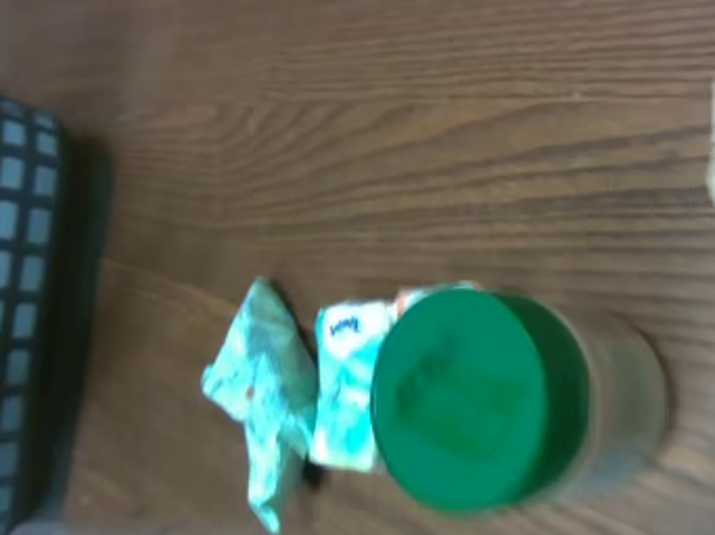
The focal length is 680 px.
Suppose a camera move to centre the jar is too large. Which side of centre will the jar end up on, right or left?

left

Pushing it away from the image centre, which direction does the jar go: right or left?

right

